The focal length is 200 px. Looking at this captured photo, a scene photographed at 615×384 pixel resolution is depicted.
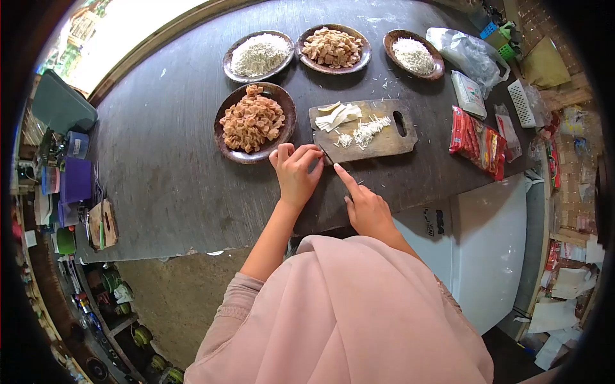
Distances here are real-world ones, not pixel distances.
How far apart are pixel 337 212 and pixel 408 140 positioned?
0.758ft

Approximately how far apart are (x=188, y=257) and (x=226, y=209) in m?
1.38

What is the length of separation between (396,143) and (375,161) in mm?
65

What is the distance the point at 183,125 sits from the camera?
16.35 inches

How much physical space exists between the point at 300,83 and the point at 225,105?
182 mm

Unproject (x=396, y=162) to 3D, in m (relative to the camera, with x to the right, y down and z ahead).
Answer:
(0.196, -0.086, 0.413)

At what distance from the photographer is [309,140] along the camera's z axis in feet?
1.35

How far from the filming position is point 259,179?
0.42m

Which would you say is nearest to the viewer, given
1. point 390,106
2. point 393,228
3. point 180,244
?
point 393,228

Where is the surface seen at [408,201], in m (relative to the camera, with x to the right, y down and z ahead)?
(0.227, 0.005, 0.416)

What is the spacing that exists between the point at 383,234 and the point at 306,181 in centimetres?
16.2

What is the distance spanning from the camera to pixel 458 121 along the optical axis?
0.39 meters

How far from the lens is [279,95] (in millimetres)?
386

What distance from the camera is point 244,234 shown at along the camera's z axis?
0.42 metres

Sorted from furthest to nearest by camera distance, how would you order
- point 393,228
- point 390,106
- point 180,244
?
point 180,244 → point 390,106 → point 393,228

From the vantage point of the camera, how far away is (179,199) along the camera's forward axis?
0.42 m

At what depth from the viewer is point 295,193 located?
0.36m

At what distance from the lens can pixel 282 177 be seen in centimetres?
36.5

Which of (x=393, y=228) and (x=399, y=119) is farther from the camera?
(x=399, y=119)

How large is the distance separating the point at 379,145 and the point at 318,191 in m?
0.17

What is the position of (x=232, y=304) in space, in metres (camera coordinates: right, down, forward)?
(-0.132, 0.178, 0.281)

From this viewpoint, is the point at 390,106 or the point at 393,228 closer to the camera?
the point at 393,228
